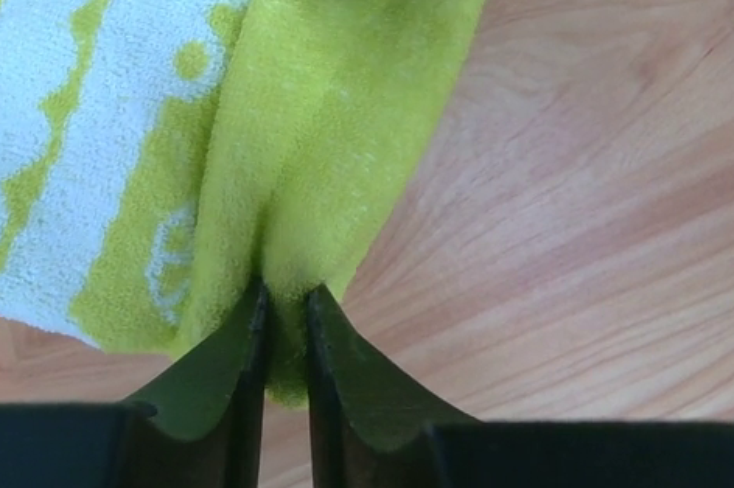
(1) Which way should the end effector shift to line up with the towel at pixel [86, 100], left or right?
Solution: left
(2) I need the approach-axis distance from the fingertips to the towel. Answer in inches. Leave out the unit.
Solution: 1.1
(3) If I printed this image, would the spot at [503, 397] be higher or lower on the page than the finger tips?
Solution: lower
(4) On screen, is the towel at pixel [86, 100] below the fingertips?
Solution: no
